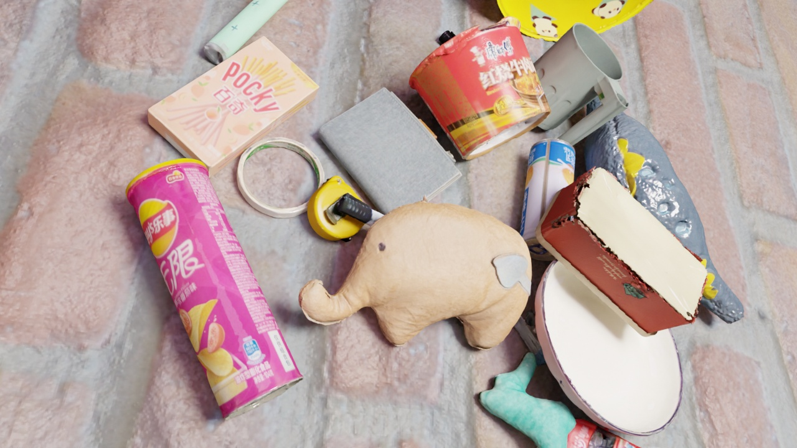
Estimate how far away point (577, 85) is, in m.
0.637
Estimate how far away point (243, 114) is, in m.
0.571
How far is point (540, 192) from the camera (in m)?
0.621
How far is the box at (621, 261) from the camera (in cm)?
57.5
